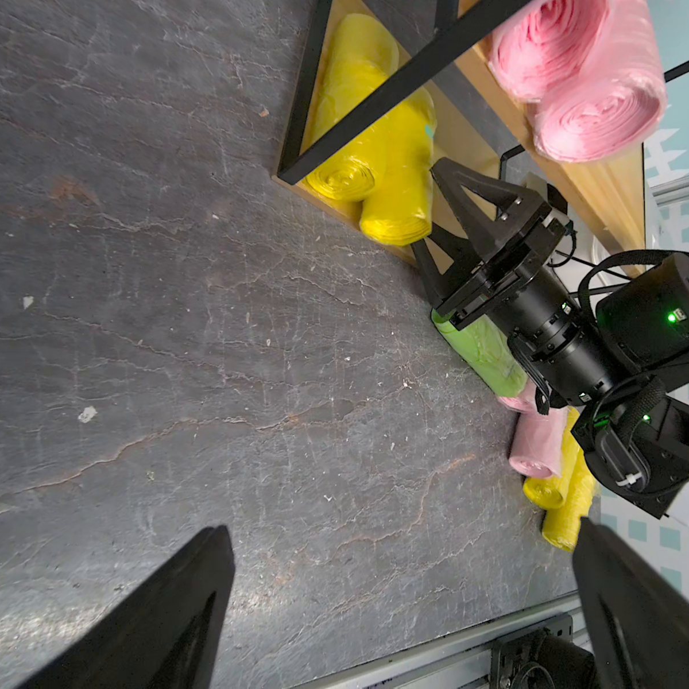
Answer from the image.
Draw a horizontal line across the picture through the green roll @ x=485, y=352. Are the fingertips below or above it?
In the picture, the fingertips are below the green roll @ x=485, y=352.

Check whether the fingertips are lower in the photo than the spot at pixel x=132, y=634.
No.

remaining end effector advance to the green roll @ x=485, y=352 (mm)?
Looks like 280 mm.

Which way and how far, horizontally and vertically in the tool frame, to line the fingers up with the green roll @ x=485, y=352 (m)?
The gripper should go 0.090 m right and 0.104 m down.

